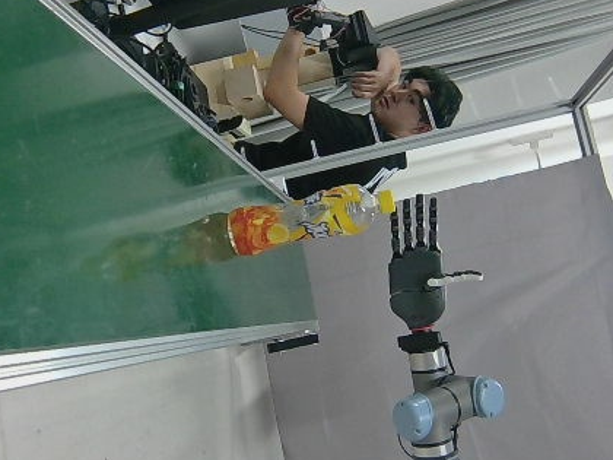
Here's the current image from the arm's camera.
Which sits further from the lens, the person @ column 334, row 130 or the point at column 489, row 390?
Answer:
The person @ column 334, row 130 is farther.
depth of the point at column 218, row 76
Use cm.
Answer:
That's 201.8 centimetres.
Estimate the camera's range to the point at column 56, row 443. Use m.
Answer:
Depth: 0.742 metres.
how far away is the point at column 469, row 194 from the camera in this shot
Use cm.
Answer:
173.8 centimetres from the camera.
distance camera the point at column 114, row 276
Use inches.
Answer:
19.8 inches.
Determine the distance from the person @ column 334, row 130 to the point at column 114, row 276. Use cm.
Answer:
151.5 centimetres or so.
